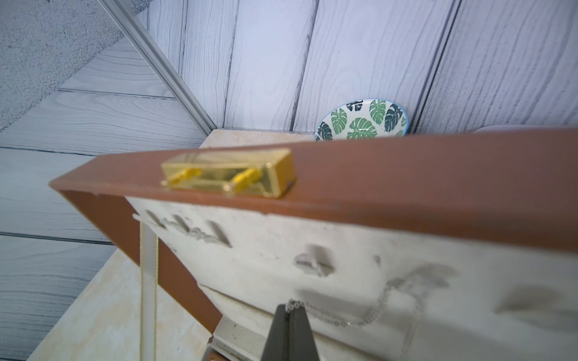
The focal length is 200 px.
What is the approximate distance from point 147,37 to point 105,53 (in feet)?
0.27

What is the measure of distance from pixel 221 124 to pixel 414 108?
1.368 feet

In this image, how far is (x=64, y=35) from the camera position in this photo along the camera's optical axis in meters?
0.35

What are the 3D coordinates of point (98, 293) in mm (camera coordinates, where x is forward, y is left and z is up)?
(356, 332, -166)

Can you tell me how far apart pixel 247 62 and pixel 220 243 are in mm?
355

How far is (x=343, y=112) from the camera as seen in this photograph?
1.046 ft

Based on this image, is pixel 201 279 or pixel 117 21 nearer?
pixel 201 279

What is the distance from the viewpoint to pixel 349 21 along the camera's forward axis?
25.2 centimetres

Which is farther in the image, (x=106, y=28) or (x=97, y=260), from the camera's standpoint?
(x=97, y=260)

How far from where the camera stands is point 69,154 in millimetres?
378

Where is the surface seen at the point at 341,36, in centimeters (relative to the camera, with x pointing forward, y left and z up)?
(26.7, -7.4, 19.2)

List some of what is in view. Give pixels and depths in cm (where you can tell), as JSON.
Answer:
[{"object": "leaf-patterned bowl", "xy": [360, 121], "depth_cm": 31.8}, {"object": "lid hooks", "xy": [417, 287]}, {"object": "jewelry chain", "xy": [360, 321]}]

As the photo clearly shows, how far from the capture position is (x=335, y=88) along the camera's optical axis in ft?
1.04

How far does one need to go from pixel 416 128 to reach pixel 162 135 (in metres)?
0.52

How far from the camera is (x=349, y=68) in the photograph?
11.37 inches

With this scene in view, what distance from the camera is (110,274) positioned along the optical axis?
1.222ft

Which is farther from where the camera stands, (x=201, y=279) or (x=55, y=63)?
(x=55, y=63)

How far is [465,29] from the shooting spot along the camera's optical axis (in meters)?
0.22
